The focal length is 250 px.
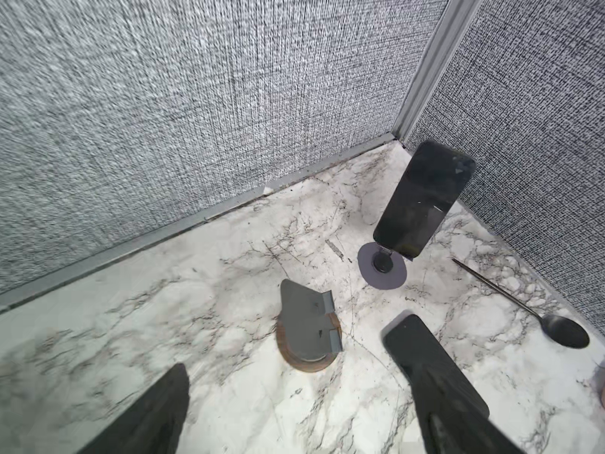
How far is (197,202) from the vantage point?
0.451 metres

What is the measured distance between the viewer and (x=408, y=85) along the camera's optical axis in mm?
561

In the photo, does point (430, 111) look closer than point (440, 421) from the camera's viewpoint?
No

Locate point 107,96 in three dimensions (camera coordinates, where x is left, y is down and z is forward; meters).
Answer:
(0.214, -0.134, 0.280)

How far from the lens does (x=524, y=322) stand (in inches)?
16.06

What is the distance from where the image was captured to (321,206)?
0.478 m

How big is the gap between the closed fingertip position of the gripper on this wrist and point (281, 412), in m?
0.271

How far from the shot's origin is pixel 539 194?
0.466 metres

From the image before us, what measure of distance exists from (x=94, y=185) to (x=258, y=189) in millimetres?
250

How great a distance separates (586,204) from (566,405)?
11.44 inches

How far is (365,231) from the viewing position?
461mm

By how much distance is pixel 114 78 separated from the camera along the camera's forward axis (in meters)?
0.273

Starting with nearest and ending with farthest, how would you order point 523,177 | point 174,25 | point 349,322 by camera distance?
1. point 174,25
2. point 349,322
3. point 523,177

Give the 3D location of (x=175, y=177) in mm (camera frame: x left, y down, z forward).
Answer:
(199, -72, 397)

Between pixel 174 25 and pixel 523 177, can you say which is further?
pixel 523 177

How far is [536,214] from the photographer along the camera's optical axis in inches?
18.94

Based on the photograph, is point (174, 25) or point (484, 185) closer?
point (174, 25)

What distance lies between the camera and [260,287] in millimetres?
386

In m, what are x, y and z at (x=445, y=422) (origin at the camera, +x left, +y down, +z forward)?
(-0.041, 0.052, 0.072)

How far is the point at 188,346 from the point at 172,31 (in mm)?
350

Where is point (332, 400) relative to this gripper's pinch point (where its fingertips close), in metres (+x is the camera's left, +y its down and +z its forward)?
(-0.040, 0.155, 0.227)

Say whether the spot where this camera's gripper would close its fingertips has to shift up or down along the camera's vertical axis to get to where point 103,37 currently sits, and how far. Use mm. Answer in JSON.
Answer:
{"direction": "up", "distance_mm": 223}

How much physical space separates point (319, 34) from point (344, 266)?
326mm

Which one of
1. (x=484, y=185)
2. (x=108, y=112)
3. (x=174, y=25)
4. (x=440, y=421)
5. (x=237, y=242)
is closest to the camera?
(x=440, y=421)

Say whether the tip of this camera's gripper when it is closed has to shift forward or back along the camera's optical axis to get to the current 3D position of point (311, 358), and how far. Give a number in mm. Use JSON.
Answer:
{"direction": "forward", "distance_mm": 156}

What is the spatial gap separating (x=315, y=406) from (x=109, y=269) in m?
0.345

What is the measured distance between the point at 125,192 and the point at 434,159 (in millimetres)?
424
